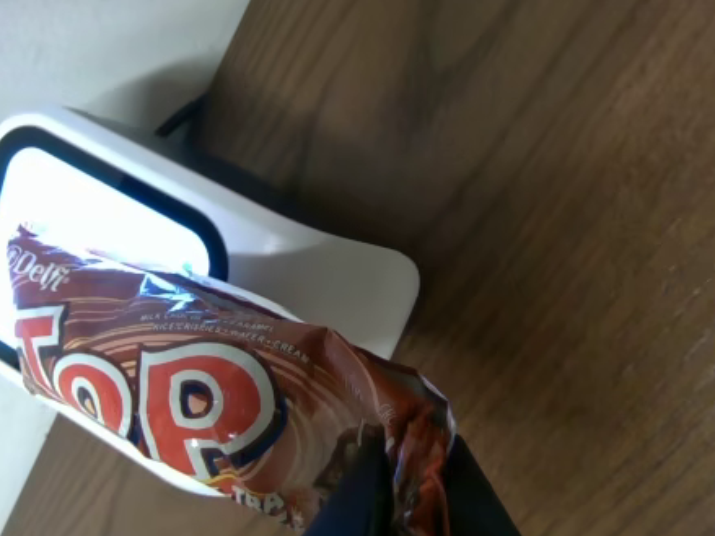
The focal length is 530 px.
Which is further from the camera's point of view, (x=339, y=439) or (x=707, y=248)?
(x=707, y=248)

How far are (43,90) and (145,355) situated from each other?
151mm

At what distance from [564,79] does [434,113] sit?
0.045 meters

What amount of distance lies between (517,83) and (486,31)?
0.074ft

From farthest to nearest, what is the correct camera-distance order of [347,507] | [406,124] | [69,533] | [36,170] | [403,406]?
[69,533] → [406,124] → [36,170] → [403,406] → [347,507]

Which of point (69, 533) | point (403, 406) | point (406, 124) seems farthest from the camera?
point (69, 533)

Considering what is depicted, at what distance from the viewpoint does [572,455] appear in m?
0.149

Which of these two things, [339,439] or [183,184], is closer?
[339,439]

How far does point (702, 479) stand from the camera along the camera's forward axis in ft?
0.425

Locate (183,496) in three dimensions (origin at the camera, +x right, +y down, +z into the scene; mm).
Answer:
(-81, 106, 252)

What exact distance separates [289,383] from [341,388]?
10 mm

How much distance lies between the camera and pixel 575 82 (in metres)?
0.155

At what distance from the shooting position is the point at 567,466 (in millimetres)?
150

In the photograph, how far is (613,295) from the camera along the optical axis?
145mm

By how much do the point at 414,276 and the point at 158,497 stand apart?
18.2 centimetres

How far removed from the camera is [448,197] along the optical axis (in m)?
0.178

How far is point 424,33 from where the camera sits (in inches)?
7.36

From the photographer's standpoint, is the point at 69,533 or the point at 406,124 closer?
the point at 406,124

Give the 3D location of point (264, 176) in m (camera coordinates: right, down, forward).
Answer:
(-0.039, -0.039, 0.231)

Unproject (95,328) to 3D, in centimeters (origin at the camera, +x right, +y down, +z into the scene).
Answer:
(-5.8, 1.4, 12.3)

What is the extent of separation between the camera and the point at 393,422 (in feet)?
0.289

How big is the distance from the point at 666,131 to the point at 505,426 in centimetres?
9.8

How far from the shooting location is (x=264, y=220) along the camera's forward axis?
5.52 inches
